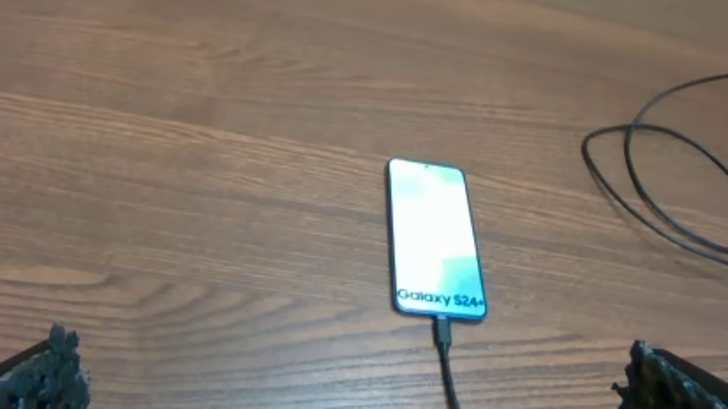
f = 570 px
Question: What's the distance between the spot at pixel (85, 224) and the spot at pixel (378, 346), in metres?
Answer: 0.232 m

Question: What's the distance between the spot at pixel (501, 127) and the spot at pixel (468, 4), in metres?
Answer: 0.249 m

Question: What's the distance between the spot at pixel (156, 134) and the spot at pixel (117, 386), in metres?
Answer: 0.219 m

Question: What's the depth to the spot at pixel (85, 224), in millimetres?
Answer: The camera is 420 mm from the spot at pixel (85, 224).

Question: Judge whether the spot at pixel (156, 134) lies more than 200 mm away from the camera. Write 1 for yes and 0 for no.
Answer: 1

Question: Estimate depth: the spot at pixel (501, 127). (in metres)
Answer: It's about 0.616 m away.

